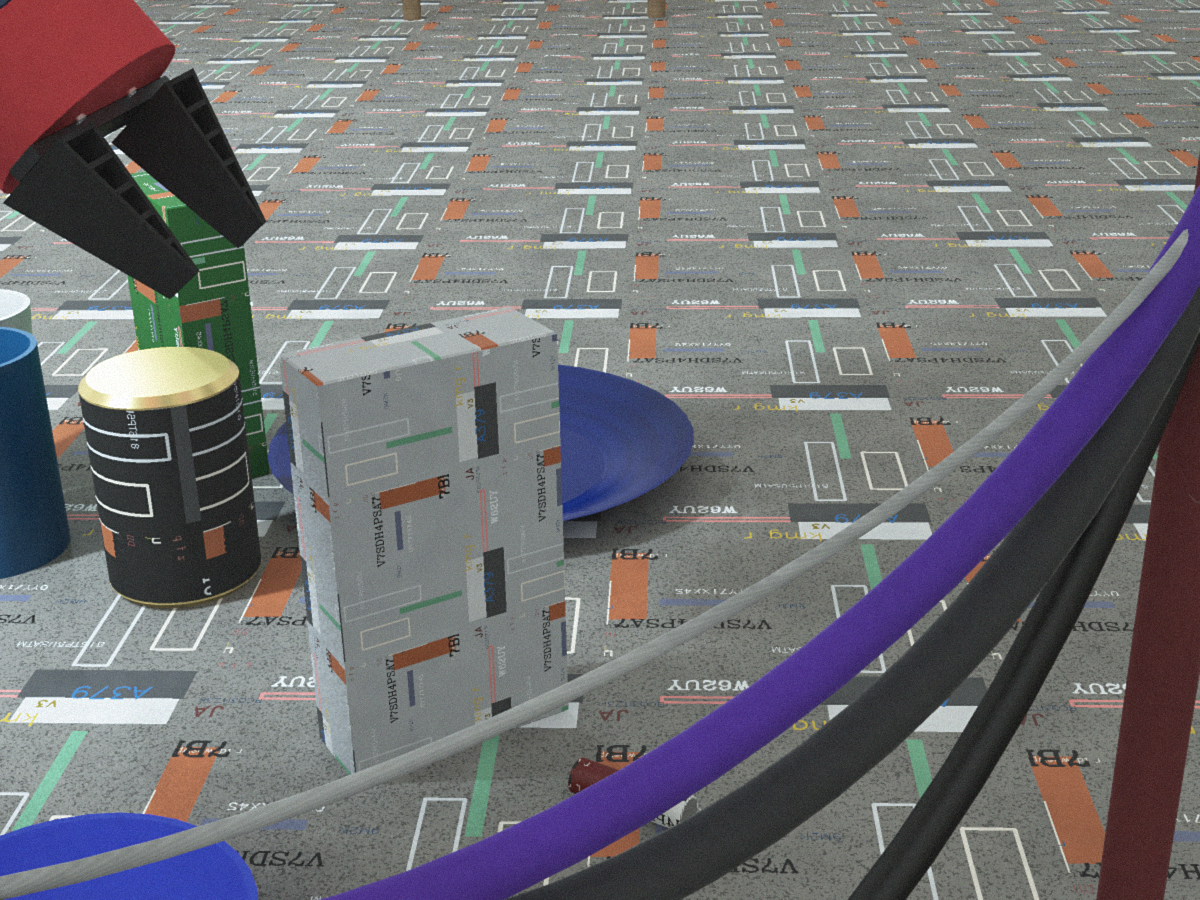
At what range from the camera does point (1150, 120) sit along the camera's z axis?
170.1 cm

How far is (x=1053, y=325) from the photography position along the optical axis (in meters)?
1.106

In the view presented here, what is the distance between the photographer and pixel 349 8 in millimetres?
2567

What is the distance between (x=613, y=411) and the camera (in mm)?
943

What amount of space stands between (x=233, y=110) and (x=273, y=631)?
1230 mm

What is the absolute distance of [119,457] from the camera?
0.725 metres

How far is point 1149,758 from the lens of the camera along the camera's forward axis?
0.379 metres

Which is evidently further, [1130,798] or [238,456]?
[238,456]

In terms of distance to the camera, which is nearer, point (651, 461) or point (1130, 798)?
point (1130, 798)

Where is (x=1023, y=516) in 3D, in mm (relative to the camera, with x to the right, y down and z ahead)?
(84, 13, 313)

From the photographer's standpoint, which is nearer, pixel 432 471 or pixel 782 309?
pixel 432 471

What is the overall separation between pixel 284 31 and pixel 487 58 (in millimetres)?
415

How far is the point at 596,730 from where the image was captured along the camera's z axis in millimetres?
658

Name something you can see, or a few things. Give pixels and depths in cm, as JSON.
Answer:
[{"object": "can", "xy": [171, 475], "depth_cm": 72.7}]

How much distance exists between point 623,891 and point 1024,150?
1.429m

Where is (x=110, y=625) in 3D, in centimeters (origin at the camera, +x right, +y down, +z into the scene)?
(-23.2, 8.3, 74.5)

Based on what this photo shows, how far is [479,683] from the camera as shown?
2.102 feet

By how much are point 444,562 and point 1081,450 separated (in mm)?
330
